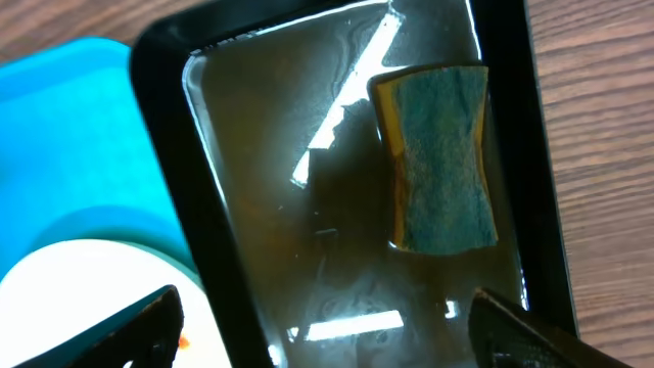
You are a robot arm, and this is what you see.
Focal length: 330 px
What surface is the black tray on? A brown wood-grain surface
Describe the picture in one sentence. A sponge with a dark blue-green top and yellowish sides sits in a shiny black tray of what looks like water, beside a bright blue item and a round white one, with dark gripper fingers at the bottom edge.
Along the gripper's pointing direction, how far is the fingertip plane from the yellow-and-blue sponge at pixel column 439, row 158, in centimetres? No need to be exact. 9 cm
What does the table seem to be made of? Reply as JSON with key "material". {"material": "wood"}
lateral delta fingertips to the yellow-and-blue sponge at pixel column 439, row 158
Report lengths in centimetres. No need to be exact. 6 cm to the right
